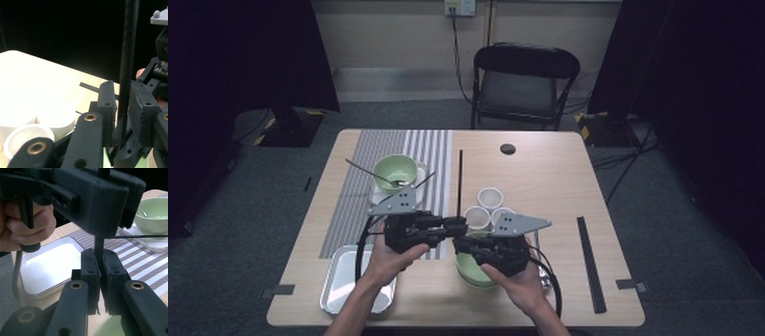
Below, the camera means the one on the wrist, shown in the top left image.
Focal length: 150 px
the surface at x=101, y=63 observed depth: 117.8 cm
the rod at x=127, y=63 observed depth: 8.3 cm
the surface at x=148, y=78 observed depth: 16.0 cm
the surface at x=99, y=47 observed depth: 113.5 cm
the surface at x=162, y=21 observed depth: 12.0 cm
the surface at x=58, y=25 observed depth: 122.5 cm
